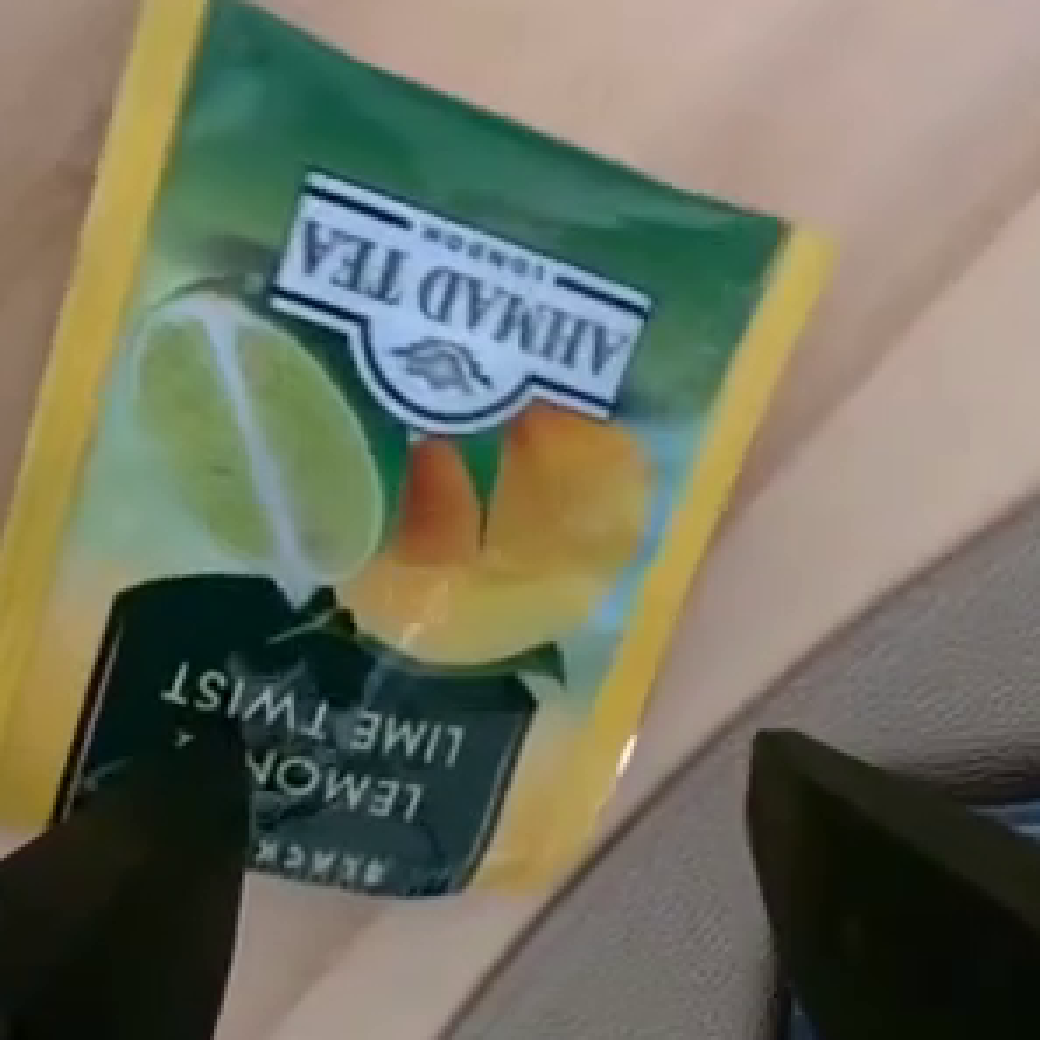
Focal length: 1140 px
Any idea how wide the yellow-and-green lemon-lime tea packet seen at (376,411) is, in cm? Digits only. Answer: 6.5
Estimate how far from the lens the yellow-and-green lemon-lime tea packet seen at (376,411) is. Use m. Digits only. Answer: 0.102
